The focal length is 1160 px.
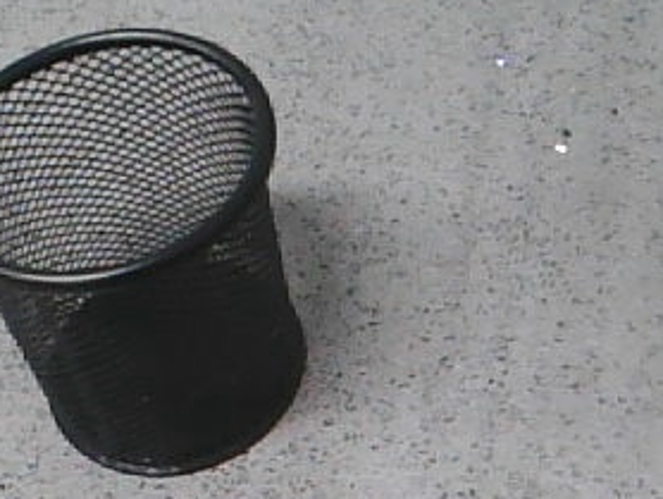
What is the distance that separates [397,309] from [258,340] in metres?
0.063

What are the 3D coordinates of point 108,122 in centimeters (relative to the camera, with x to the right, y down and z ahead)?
(-6.3, -3.6, 32.8)

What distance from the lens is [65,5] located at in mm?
489

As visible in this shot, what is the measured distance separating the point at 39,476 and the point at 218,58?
0.440 ft

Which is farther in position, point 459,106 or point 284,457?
point 459,106

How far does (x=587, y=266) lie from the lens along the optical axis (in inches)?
14.62

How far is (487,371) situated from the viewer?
349 mm

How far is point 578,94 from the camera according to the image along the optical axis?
42.2 cm

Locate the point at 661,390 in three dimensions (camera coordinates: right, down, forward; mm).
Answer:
(93, 40, 339)

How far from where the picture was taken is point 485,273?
14.73 inches

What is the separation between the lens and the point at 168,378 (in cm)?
30.3

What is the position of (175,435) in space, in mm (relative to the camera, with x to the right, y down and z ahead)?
(-44, 52, 324)

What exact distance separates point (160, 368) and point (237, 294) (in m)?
0.028

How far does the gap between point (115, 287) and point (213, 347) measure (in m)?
0.044

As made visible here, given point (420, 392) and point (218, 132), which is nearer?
point (218, 132)

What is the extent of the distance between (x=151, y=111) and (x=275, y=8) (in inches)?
6.36

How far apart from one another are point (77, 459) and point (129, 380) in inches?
2.12

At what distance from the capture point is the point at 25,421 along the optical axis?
351 millimetres

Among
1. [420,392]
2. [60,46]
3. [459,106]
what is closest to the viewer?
[60,46]

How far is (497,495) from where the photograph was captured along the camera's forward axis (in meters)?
0.322

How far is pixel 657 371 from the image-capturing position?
344 mm

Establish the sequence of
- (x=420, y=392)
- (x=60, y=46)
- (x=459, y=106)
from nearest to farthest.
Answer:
1. (x=60, y=46)
2. (x=420, y=392)
3. (x=459, y=106)

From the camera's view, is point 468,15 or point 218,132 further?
point 468,15
